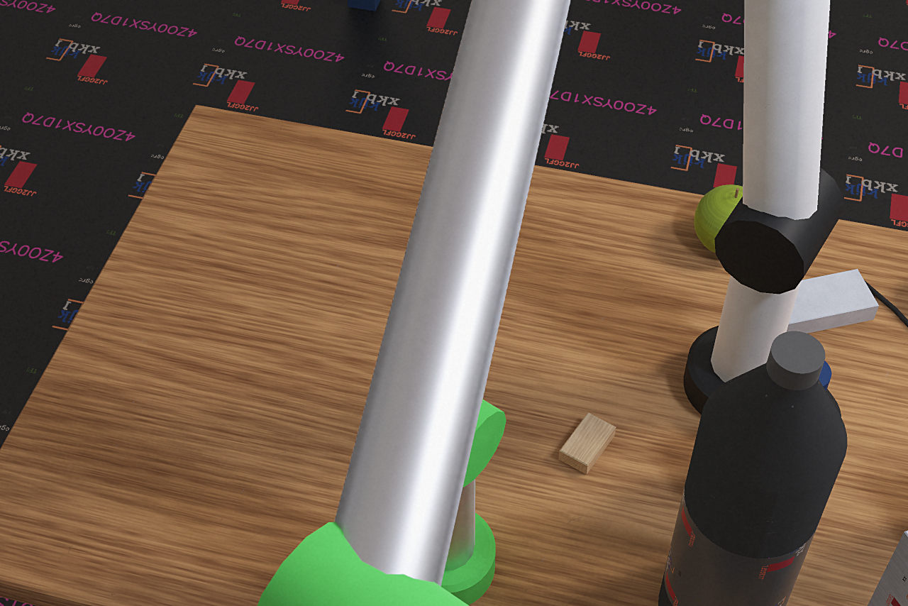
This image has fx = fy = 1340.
[request] Is the bottle near column 756, row 482 nearer to the camera than the box near column 832, row 302, or the other way round?
[reply] The bottle
[request] Depth reading at the block near column 587, row 443? Roughly is fine. Write numbers in words.
[reply] One hundred seven centimetres
[request] i need the depth for the spot at pixel column 738, row 155
Roughly is fine. Write numbers in words.
[reply] Two hundred forty-four centimetres
[request] How far back from the lens is the spot at pixel column 174, row 103? Roughly is fine. Write numbers in words.
[reply] Two hundred fifty-four centimetres
